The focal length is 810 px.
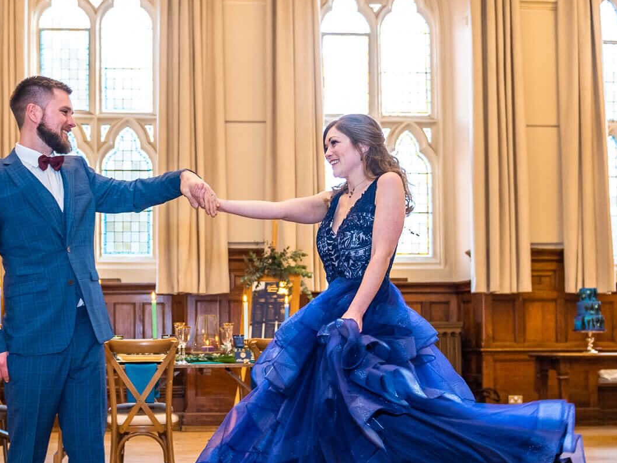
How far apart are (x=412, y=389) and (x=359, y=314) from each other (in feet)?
0.99

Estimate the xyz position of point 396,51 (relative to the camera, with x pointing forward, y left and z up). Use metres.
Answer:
(9.63, -0.97, 2.03)

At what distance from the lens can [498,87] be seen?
8.75m

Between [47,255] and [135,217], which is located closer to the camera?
[47,255]

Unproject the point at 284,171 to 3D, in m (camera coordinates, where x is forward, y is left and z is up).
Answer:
(8.22, 0.25, 0.59)

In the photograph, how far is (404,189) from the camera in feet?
9.78

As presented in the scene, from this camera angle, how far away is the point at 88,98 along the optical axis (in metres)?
8.88

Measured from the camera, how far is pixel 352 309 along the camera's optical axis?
9.11 feet

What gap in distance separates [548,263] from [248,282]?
3351 millimetres

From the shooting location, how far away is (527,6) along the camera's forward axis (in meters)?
9.16

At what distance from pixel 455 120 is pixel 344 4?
1.83m

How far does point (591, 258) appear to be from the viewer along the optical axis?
28.8ft

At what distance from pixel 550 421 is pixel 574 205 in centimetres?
655

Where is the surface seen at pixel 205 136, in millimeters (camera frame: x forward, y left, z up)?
(8225, 1046, 956)

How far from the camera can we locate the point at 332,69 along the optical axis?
30.9 ft

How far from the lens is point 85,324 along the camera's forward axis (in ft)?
8.98

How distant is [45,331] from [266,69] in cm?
620

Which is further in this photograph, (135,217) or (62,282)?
(135,217)

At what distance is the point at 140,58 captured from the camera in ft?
29.6

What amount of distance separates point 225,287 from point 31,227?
5.40 metres

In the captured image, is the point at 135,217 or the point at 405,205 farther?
the point at 135,217
